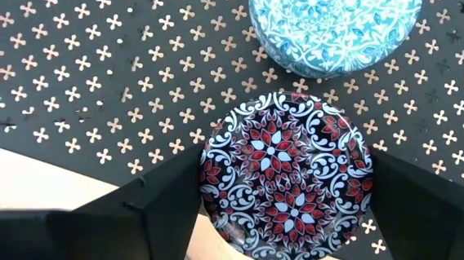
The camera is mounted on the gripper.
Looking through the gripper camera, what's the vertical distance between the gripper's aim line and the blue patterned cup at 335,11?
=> up by 5.6 cm
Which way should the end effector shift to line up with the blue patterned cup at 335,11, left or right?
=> right
